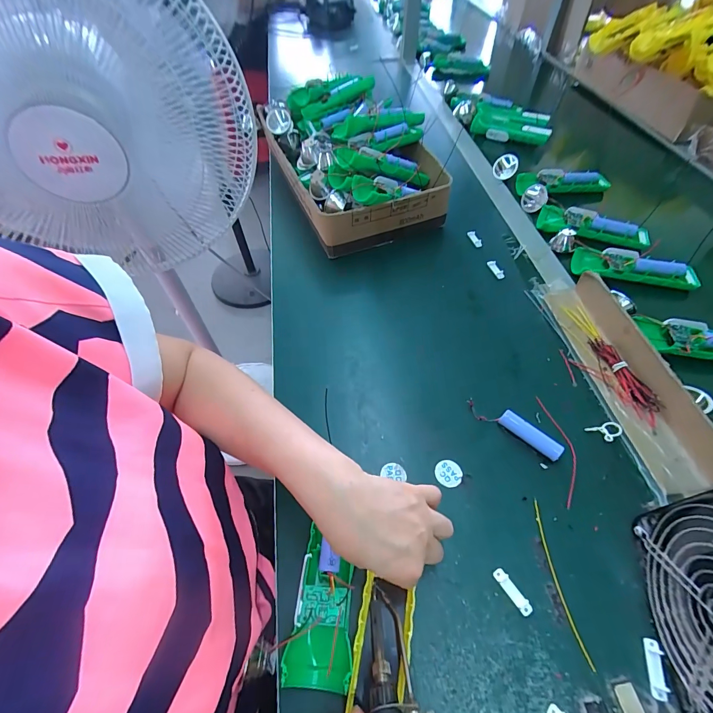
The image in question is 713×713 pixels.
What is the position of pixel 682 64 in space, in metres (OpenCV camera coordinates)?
(0.742, -0.663, 0.814)

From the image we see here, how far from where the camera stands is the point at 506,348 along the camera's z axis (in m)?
0.453

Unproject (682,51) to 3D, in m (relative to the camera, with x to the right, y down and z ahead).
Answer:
(0.746, -0.699, 0.820)

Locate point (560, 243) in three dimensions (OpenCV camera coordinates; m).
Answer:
(0.332, -0.183, 0.582)

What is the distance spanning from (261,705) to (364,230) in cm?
57.2

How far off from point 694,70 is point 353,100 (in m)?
0.755

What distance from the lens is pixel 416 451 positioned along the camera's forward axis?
0.385 metres

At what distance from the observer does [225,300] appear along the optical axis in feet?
5.192

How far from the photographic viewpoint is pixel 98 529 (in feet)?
0.588

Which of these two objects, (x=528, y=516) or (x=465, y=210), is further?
(x=465, y=210)

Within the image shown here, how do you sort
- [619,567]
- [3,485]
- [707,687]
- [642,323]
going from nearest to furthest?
1. [3,485]
2. [707,687]
3. [619,567]
4. [642,323]

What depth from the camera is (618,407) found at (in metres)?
0.408

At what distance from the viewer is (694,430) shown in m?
0.372

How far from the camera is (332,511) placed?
256mm

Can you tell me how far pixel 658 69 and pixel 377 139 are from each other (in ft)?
2.519

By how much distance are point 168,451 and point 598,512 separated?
0.388m

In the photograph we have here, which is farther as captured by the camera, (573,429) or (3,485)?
(573,429)

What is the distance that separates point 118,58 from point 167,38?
0.559ft

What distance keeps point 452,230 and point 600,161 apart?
0.756 metres

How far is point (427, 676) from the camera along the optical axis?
0.281 metres

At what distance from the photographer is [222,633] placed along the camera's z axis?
22.8cm

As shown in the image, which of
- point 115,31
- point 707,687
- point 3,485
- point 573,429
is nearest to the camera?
point 3,485

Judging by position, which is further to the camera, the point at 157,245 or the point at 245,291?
the point at 245,291
